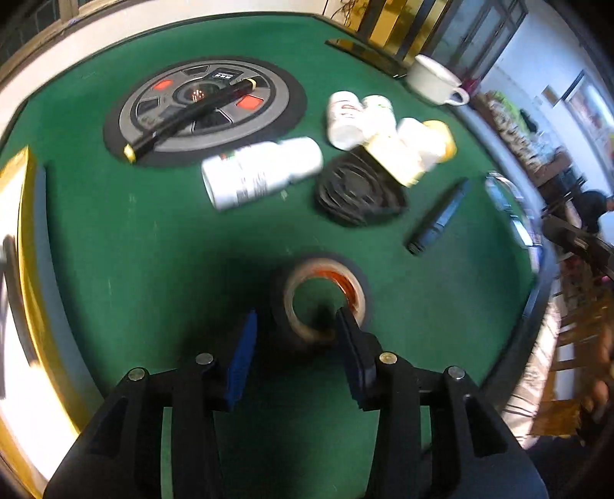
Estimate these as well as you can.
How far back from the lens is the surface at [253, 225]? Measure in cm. Close to 16.1 cm.
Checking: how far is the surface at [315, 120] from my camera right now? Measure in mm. 215 mm from the camera.
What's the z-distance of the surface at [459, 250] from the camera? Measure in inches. Depth: 7.6 in.
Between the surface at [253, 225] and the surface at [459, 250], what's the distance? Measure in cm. They're about 19.4 cm apart.
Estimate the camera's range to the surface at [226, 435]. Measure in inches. Estimated at 4.3 in.
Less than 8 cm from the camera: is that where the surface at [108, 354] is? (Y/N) N
